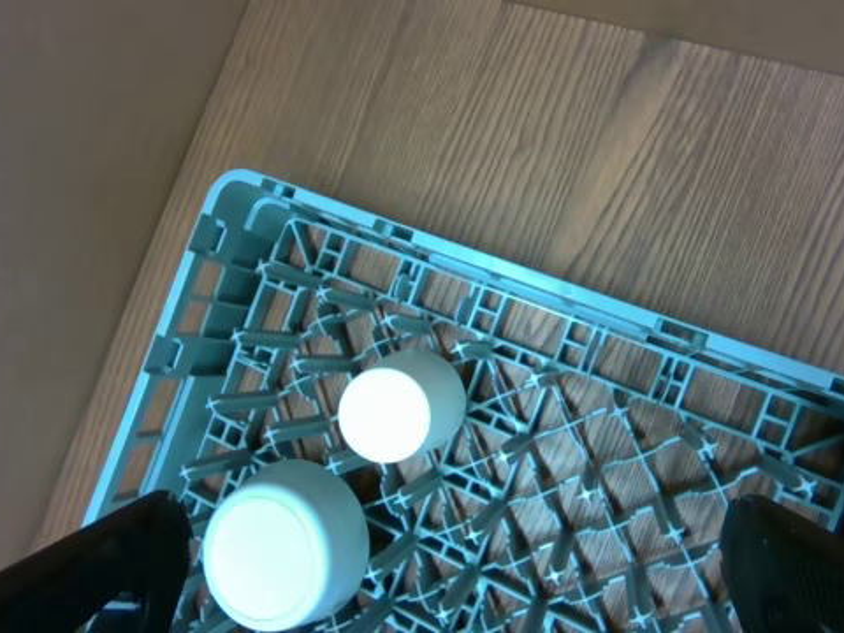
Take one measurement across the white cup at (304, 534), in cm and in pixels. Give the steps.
Actual size ≈ 11.3 cm
Endpoints: (218, 602), (354, 496)
Size in pixels = sqrt((354 - 218)^2 + (602 - 496)^2) = 172 px
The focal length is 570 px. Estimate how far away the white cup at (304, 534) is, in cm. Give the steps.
Distance = focal length * actual size / size in pixels = 570 * 11.3 / 172 = 37.4 cm
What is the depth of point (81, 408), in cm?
55.0
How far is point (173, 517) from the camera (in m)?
0.091
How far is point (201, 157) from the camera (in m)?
0.549
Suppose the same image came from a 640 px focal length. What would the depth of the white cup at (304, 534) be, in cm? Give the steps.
Distance = focal length * actual size / size in pixels = 640 * 11.3 / 172 = 42.0 cm
